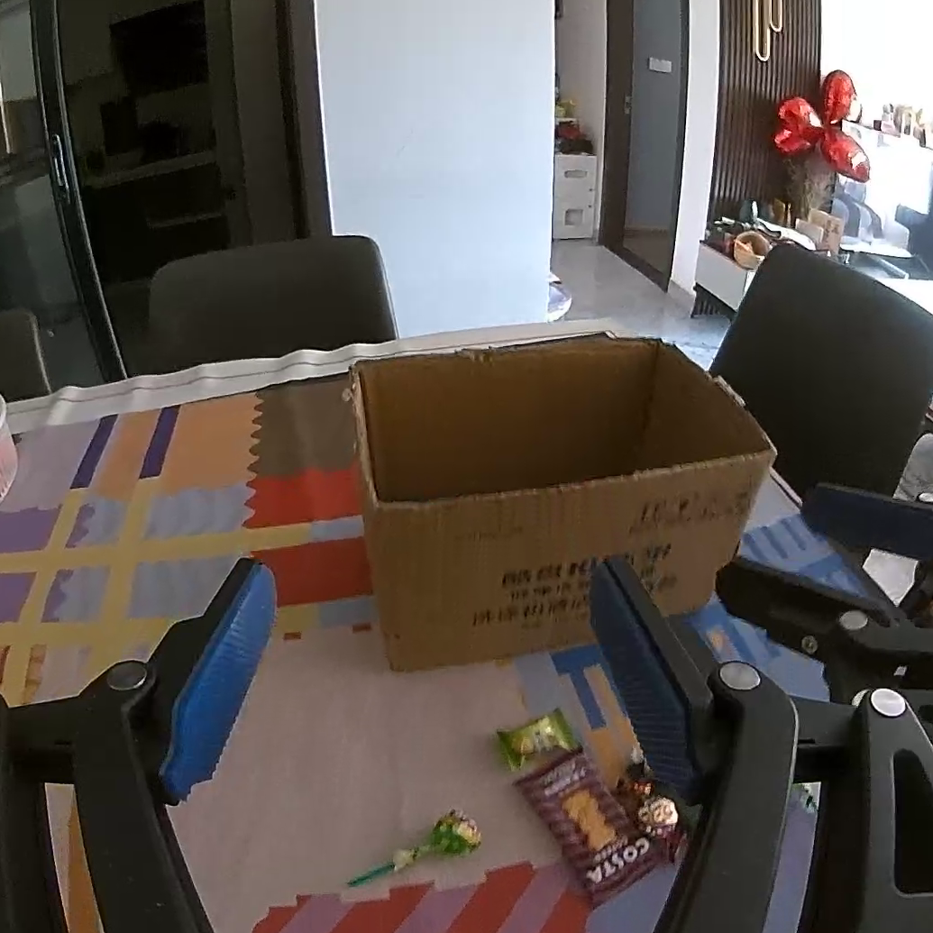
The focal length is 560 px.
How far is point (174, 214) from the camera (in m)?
2.39
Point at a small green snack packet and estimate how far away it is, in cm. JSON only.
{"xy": [551, 732], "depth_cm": 28.5}
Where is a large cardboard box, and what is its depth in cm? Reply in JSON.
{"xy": [510, 467], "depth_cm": 42.8}
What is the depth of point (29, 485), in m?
0.49
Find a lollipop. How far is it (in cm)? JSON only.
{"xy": [455, 834], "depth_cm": 22.6}
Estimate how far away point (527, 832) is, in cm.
24.1
